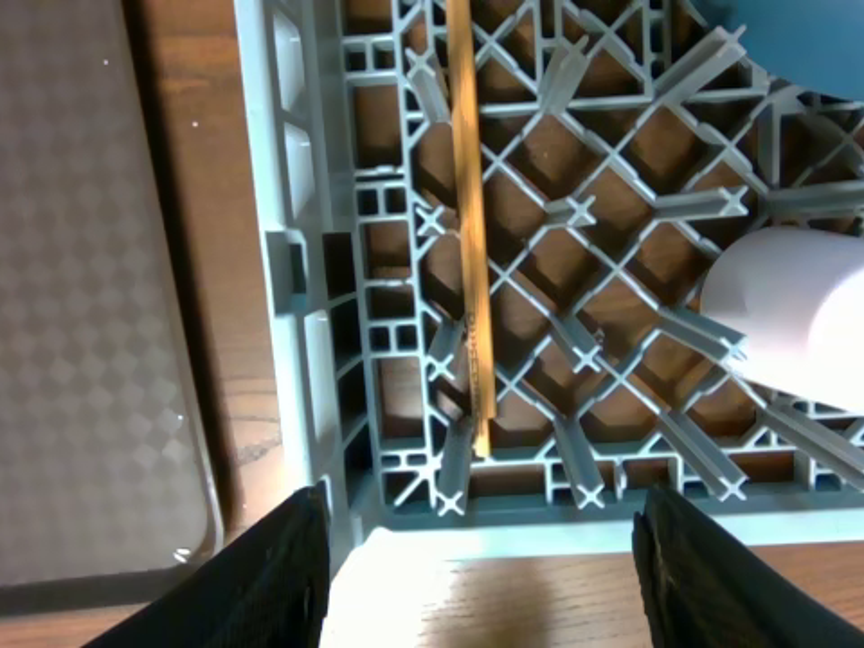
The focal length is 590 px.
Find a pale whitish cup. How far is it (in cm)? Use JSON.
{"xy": [857, 314], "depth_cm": 19.1}
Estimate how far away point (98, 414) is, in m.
0.316
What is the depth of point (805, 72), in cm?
21.6
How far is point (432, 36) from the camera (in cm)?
27.1
